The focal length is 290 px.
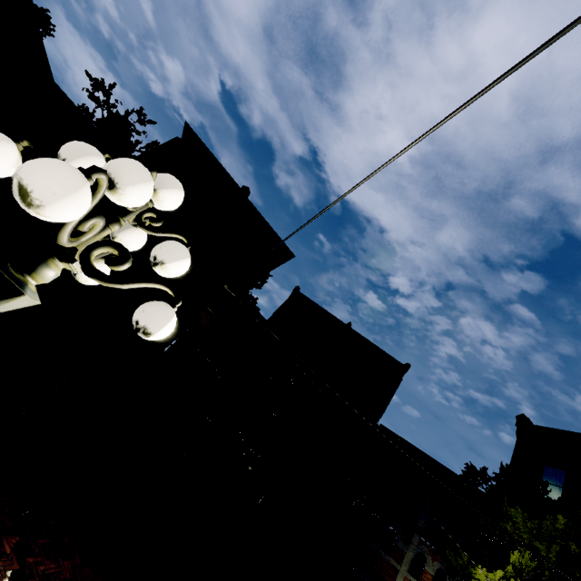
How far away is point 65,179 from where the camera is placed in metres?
1.11

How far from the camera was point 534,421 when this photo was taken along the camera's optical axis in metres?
77.7

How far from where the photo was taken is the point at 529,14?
260ft

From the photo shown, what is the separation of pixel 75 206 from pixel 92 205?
0.99 feet

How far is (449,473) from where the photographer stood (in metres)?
16.7

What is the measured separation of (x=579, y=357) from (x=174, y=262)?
11166 cm

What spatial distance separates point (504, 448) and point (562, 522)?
87.6m

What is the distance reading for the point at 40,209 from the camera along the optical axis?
110cm

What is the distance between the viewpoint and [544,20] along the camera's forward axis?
7881 centimetres

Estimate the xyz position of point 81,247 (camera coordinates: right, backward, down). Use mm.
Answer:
(-1225, -1701, -253)

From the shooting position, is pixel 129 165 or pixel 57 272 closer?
pixel 129 165

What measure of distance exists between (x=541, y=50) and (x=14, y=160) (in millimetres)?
2824

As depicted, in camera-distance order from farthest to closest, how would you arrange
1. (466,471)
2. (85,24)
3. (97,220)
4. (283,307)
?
(85,24), (283,307), (466,471), (97,220)

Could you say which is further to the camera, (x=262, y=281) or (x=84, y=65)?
(x=84, y=65)

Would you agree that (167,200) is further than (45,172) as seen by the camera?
Yes

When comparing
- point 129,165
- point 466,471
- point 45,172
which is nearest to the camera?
point 45,172

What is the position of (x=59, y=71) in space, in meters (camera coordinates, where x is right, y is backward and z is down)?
(-58.70, -73.81, -55.71)

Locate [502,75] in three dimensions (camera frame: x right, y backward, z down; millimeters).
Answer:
(1154, -1582, -1169)

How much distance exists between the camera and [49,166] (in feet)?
3.57

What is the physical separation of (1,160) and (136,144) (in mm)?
15099

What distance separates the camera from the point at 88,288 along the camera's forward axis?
51.7 feet

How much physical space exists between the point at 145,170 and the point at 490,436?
103293 millimetres

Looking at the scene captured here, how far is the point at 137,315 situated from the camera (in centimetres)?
173
